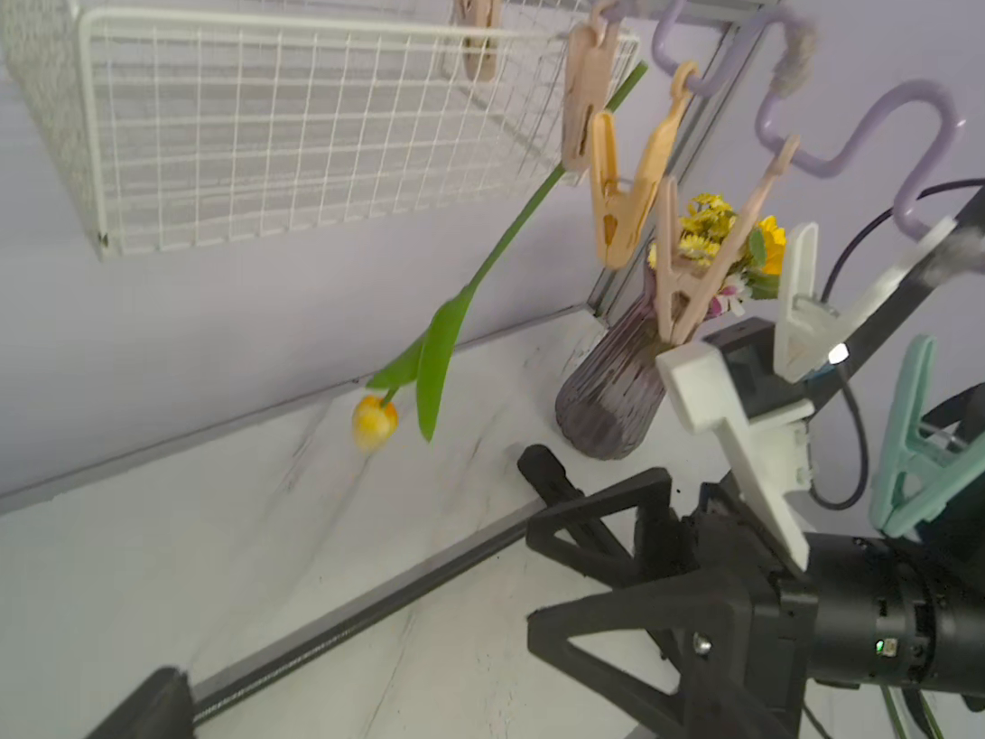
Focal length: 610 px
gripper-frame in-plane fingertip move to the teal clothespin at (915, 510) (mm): right: 173, down: 61
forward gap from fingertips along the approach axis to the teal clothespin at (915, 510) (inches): 4.5
